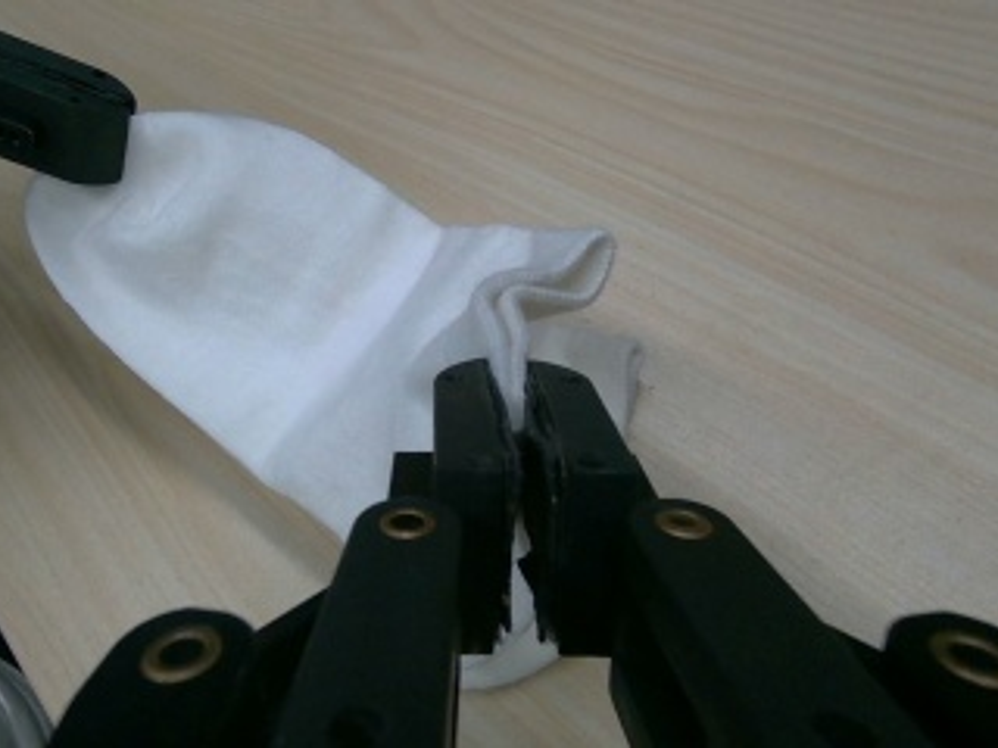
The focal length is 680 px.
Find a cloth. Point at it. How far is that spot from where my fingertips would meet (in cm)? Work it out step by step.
Where the fingertips would meet: pixel (501, 413), depth ≈ 11.2 cm
Cloth: pixel (272, 288), depth ≈ 17.3 cm
Forward = object depth − fingertip depth = 17.3 − 11.2 = 6.1 cm
Right of the fingertips ≈ -5.3 cm
Down from the fingertips ≈ -2.8 cm
Straight-line distance = √(forward² + right² + down²) = √(6.1² + (-5.3)² + (-2.8)²) = 8.6 cm
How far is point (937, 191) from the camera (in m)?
0.189
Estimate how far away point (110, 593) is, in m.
0.181
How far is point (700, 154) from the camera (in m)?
0.213
